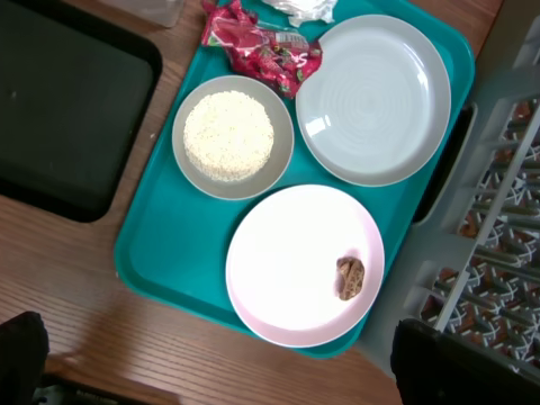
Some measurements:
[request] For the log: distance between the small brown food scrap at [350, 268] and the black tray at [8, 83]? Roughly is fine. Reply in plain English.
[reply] Looks like 16 inches.
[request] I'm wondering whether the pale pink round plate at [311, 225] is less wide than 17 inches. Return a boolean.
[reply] True
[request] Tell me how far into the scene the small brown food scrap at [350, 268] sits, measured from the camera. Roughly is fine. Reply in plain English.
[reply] About 17 inches from the camera.
